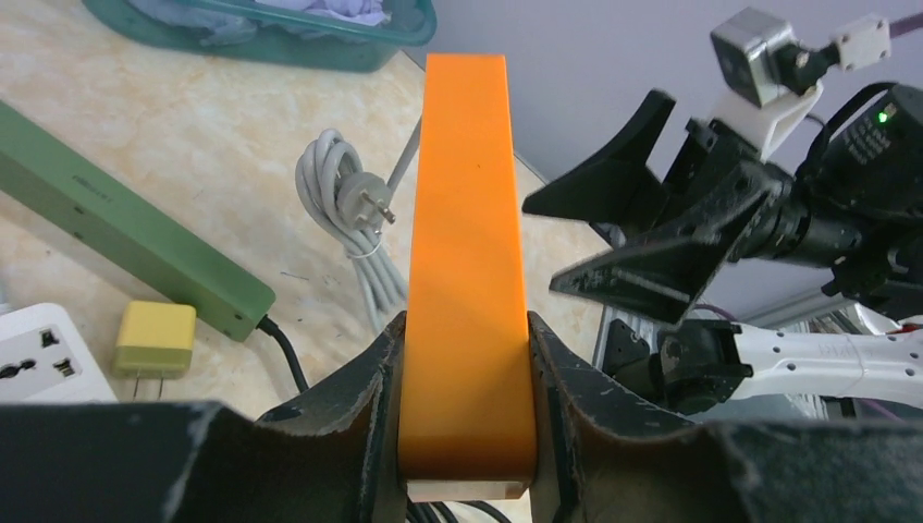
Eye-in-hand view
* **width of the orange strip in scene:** 0.030 m
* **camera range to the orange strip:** 0.102 m
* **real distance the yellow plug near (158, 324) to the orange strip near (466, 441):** 0.278 m
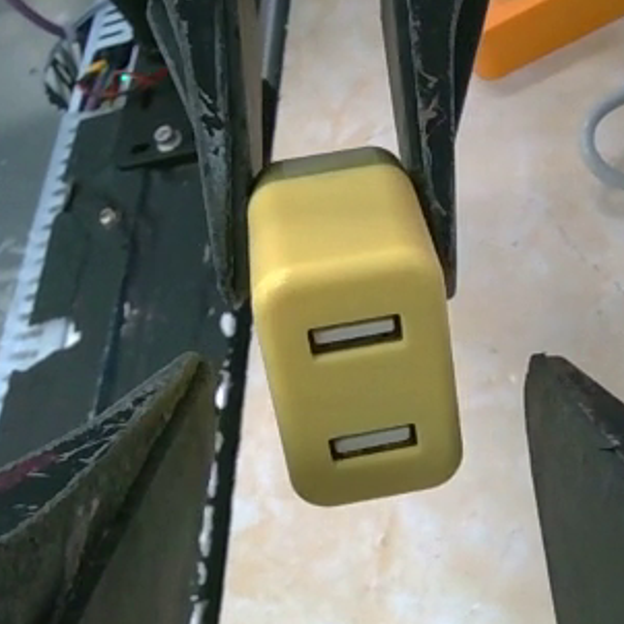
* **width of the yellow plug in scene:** 0.025 m
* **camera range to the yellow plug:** 0.116 m
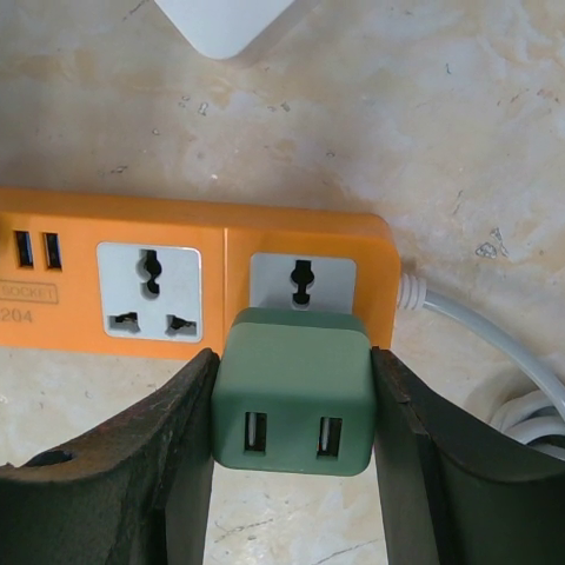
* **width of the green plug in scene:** 0.038 m
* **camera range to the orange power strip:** 0.165 m
